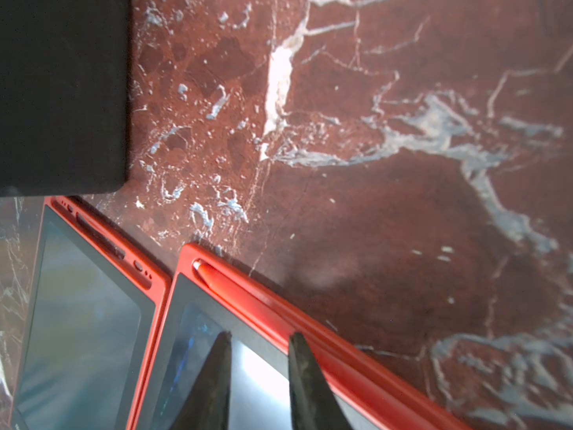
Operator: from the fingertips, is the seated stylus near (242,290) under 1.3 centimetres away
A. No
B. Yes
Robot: A
